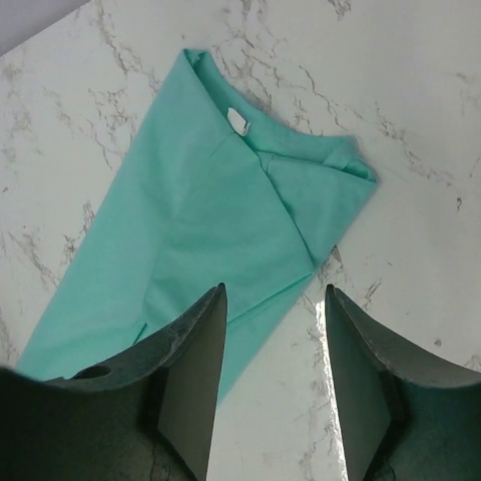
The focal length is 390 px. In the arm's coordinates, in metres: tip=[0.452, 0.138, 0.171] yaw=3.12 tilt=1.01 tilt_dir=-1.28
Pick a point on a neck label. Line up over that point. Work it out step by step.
Neck label: at (237, 121)
Going straight down, the gripper lands at: (368, 282)
Offset right in the image ≈ -0.100 m
Offset up in the image ≈ 0.132 m
Image right, in the arm's axes = (cos(yaw), sin(yaw)) = (cos(3.12), sin(3.12)) = (-1.000, 0.022)
Image up, in the arm's axes = (-sin(yaw), cos(yaw)) = (-0.022, -1.000)
Move = offset right × image right + offset up × image up = -0.100 × (-1.000, 0.022) + 0.132 × (-0.022, -1.000) = (0.097, -0.134) m
New position = tip + move = (0.452, 0.138) + (0.097, -0.134) = (0.549, 0.004) m
Distance to move = √(0.097² + (-0.134)²) = 0.165 m
Lined up before the move (within 0.02 m)? 0.165 ≥ 0.02, so no
